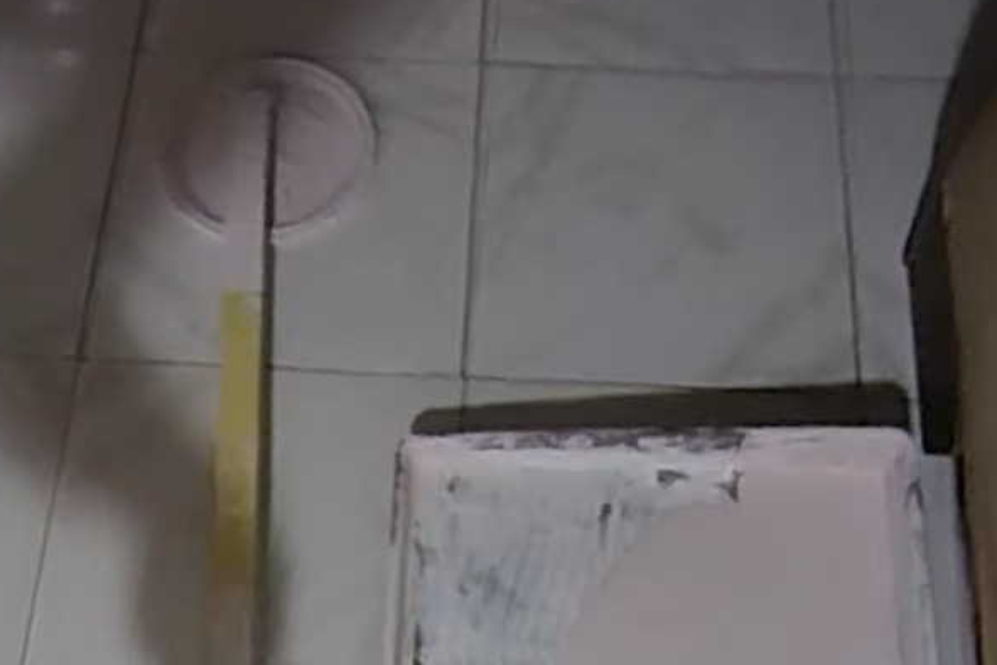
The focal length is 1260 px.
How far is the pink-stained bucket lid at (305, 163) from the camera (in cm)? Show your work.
Endpoints: (170, 144), (377, 144)
True span ≈ 17.2 cm
Span in pixels = 377 − 170 = 207 px
Distance from the camera = focal length × true span ÷ span in pixels = 1260 × 17.2 ÷ 207 = 104.7 cm
